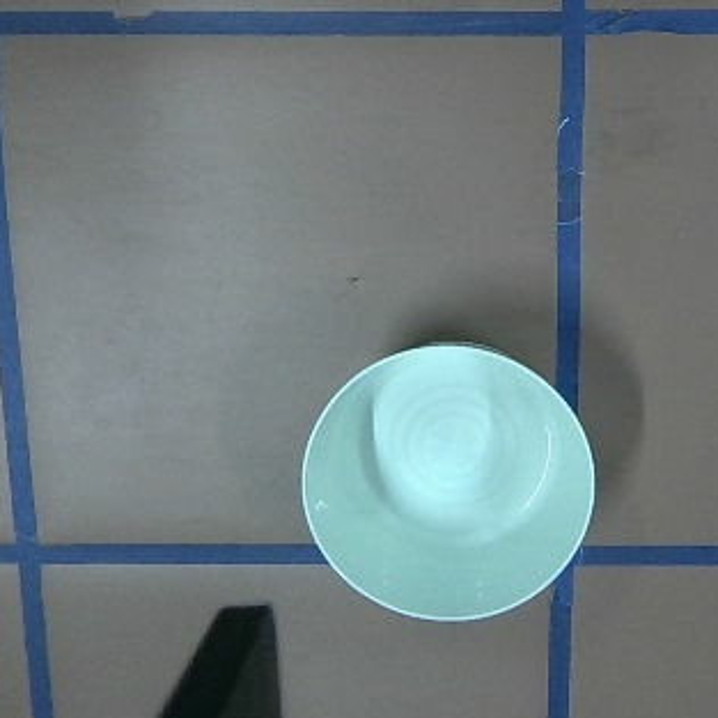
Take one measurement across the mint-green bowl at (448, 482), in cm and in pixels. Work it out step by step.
Actual size ~ 12.1 cm
Edges: (346, 382), (549, 585)
Size in the image = sqrt((549 - 346)**2 + (585 - 382)**2) = 287 px
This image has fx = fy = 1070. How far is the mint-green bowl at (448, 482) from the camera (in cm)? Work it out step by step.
Distance from the camera = focal length * actual size / size in the image = 1070 * 12.1 / 287 = 45.1 cm
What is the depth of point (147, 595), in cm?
49.2
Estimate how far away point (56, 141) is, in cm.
45.2
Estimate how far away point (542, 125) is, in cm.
45.0
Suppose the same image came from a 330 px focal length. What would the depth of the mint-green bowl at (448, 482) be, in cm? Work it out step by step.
Distance from the camera = focal length * actual size / size in the image = 330 * 12.1 / 287 = 13.9 cm
